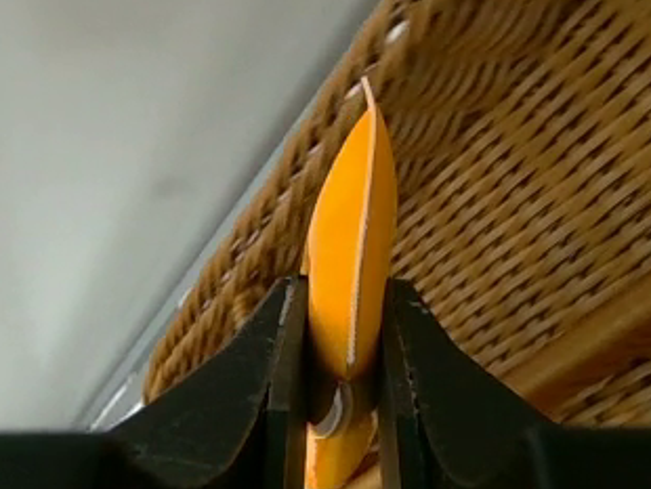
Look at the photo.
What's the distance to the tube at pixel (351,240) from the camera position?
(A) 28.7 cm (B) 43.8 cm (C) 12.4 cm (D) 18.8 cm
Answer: (C)
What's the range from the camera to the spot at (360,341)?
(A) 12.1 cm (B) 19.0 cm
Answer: (A)
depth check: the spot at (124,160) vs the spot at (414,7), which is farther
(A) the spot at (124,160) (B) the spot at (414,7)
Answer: (A)
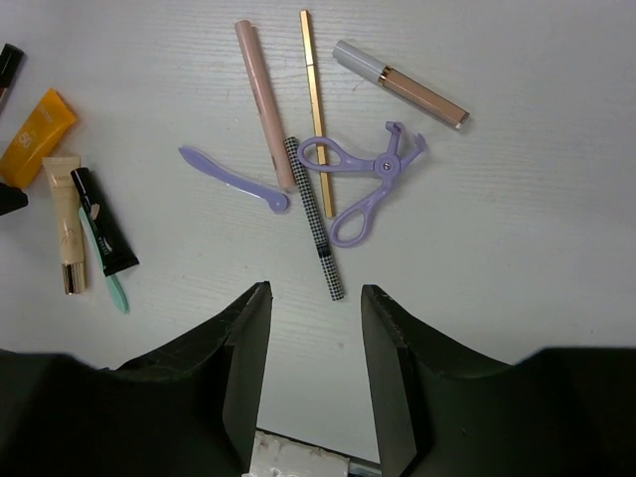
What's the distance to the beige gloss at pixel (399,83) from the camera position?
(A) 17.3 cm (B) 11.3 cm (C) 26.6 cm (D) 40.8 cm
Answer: (C)
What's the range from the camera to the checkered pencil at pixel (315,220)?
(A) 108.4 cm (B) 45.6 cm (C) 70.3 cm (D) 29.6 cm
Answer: (D)
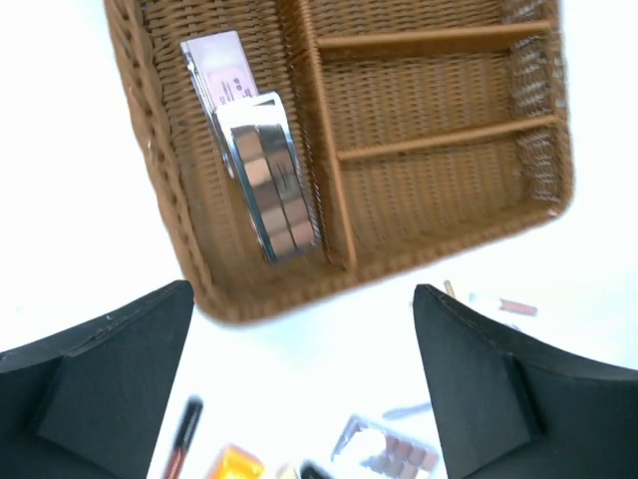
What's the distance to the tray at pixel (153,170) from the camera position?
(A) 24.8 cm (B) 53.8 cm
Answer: (A)
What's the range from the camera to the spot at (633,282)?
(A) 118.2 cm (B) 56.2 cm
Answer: (B)
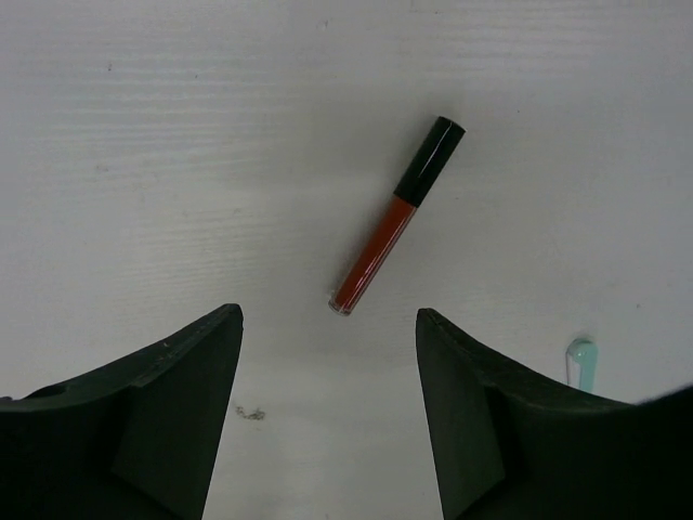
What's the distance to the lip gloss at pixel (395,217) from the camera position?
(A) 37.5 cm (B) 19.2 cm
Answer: (B)
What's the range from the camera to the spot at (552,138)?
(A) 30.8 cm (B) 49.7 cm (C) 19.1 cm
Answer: (C)
